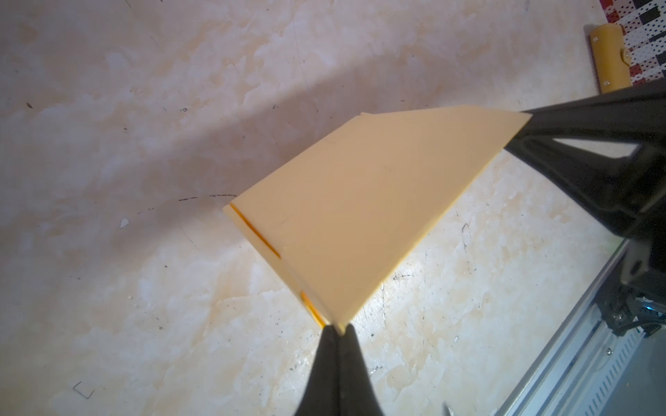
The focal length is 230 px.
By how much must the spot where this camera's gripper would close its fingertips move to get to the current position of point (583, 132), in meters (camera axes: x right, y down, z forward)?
(0.119, -0.084, 0.019)

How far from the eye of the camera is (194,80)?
0.21 m

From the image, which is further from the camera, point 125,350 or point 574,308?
point 574,308

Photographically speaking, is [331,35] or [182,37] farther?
[331,35]

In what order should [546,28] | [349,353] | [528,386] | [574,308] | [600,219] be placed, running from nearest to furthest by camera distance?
[349,353] → [600,219] → [528,386] → [574,308] → [546,28]

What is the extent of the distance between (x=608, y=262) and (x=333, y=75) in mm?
509

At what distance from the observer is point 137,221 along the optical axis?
0.19 metres

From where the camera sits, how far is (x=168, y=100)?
0.20 meters

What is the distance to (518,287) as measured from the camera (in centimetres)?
31.3

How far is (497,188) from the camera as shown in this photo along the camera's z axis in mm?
315

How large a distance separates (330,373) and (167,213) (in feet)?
0.64

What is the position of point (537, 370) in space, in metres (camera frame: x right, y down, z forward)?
(0.265, 0.205, 0.312)

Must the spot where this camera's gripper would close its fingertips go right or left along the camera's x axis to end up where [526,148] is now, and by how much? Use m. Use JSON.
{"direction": "right", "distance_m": 0.112}

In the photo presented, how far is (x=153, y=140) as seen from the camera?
19.7 cm

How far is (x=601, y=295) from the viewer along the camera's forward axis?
36.2 cm

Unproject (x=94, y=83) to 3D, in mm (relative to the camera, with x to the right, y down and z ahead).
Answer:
(-195, -91, 187)

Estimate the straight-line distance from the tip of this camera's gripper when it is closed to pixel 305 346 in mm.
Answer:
151

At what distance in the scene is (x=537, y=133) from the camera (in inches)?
5.09

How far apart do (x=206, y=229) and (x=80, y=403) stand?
14.0 cm

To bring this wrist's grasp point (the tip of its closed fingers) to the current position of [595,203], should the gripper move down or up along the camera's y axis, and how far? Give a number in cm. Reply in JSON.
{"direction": "up", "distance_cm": 5.2}

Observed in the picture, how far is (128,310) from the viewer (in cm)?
18.3

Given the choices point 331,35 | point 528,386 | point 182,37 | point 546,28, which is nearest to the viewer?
point 182,37

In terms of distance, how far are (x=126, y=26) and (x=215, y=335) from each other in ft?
0.84

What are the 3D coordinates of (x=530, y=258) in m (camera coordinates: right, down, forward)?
(0.266, 0.069, 0.324)

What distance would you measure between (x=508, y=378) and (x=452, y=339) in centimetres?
10.4

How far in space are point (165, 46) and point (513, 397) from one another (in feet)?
1.72

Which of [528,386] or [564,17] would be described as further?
[564,17]
